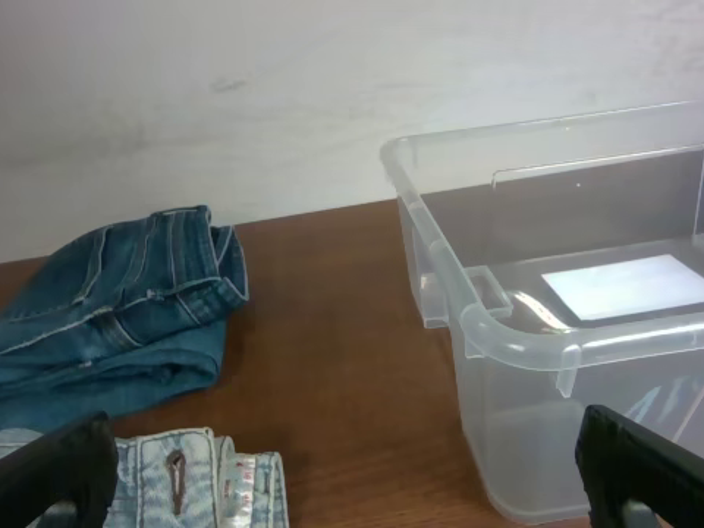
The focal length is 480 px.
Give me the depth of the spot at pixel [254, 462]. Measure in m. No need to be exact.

Looks like 0.25 meters.

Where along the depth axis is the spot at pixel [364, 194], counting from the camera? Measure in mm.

627 millimeters, roughly.

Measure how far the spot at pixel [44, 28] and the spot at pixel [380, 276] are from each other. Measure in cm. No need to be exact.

Roughly 43 centimeters.

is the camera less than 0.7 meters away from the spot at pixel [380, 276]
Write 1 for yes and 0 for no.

1

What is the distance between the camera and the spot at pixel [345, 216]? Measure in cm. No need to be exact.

It's roughly 60 centimeters from the lens.

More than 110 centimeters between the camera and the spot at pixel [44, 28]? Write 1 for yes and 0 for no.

0

